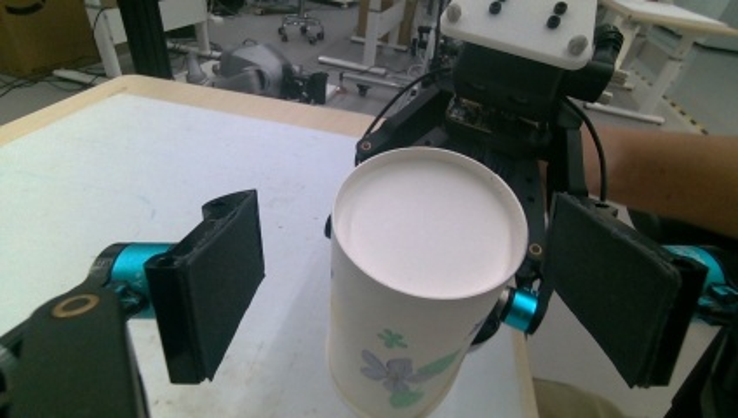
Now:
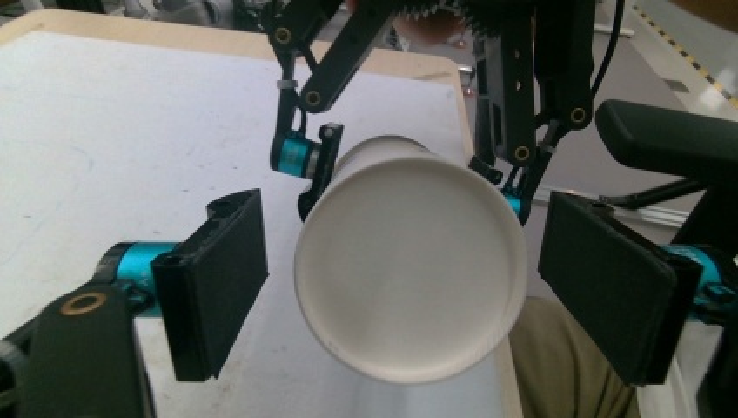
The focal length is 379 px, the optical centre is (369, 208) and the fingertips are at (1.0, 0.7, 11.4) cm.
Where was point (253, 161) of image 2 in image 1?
[297, 222]
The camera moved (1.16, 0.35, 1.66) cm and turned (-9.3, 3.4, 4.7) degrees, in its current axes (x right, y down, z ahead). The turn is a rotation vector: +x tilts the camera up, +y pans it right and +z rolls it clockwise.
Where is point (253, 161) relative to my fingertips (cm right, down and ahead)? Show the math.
Same point in image 1: (297, 222)
Lens distortion: small
Without the rotation = (297, 222) rotated by (9.3, -3.4, -4.7) degrees = (272, 167)
Shift in x = 272 - 253 = 19 px
Pixels from centre = 272 - 369 = -97 px
Depth = (focal length · move right - pixels from centre · move ahead) / shift = (379 · 1.16 - (-97) · 1.66) / 19 = (439.64 - (-161.02)) / 19 = 600.66 / 19 = 31.6 cm
Right of the camera = (x - centre x) · depth / focal length = (253 - 369) · 31.6 / 379 = -9.7 cm
Down from the camera = (y - centre y) · depth / focal length = (161 - 208) · 31.6 / 379 = -3.9 cm
From the fingertips = (right, down, depth) - fingertips = (-9.7, -3.9, 31.6) - (1.0, 0.7, 11.4) = (-10.7, -4.6, 20.2) cm
Between the fingers? no
